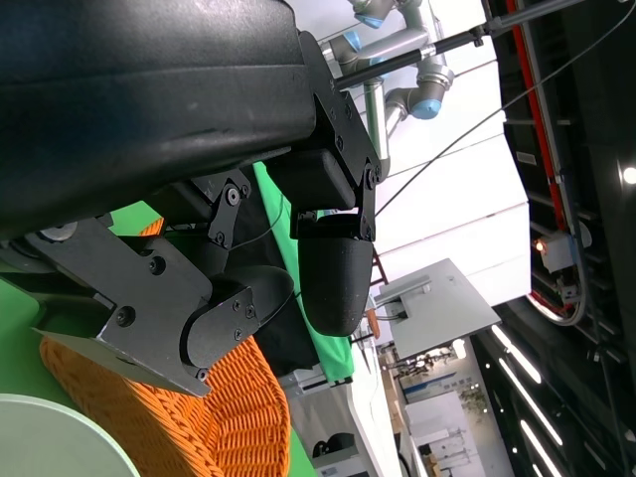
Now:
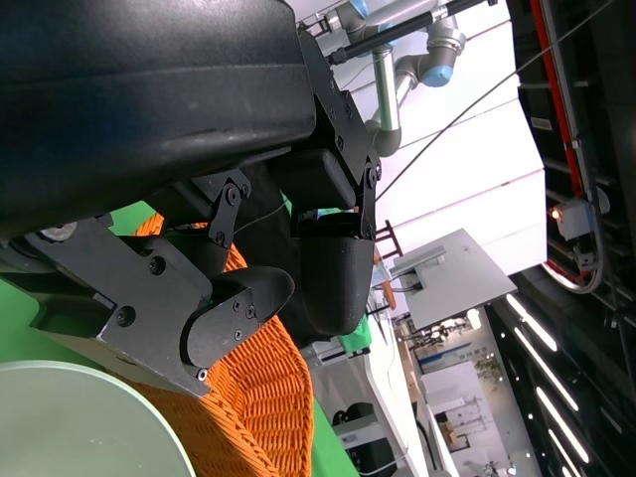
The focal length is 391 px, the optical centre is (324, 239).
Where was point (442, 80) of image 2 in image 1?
[431, 113]
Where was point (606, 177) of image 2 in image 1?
[588, 212]
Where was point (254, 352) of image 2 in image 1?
[232, 381]
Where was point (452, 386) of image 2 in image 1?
[437, 416]
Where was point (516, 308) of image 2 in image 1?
[501, 339]
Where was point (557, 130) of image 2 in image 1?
[541, 165]
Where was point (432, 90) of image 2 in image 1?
[421, 123]
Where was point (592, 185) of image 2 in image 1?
[575, 219]
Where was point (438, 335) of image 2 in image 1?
[423, 364]
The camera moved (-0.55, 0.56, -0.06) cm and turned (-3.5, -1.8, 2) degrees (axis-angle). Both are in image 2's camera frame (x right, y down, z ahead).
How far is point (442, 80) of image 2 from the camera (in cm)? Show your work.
Match in image 1: (431, 113)
Lens distortion: small
Corrected for the turn = (431, 113) rotated by (3.5, 1.8, -2) degrees = (442, 81)
Shift in y = 81 - 80 = 1 px, too small to triangulate
Depth by eye ≈ 152.6 cm
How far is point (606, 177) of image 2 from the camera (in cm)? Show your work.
Match in image 1: (588, 212)
Lens distortion: small
Corrected for the turn = (588, 212) rotated by (3.5, 1.8, -2) degrees = (607, 177)
Shift in x = 607 - 606 = 1 px, too small to triangulate
Depth by eye ≈ 352.8 cm
